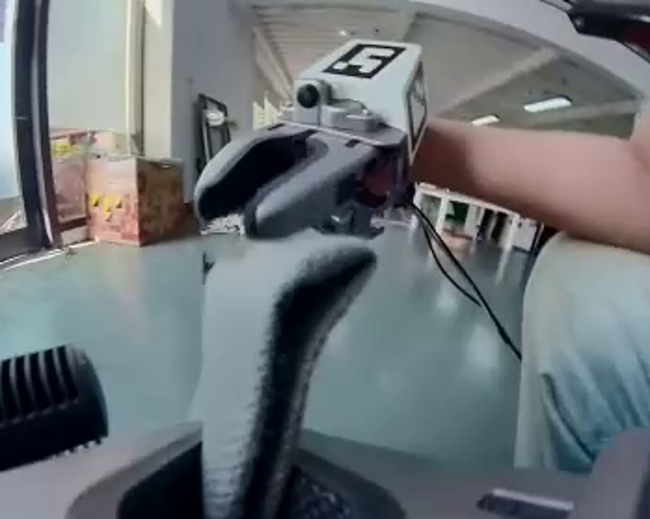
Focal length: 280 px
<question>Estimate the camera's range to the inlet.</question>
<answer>4.8 cm</answer>
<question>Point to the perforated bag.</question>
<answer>The camera can't see the perforated bag from here.</answer>
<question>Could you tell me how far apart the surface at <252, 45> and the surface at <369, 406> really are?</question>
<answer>417.6 cm</answer>
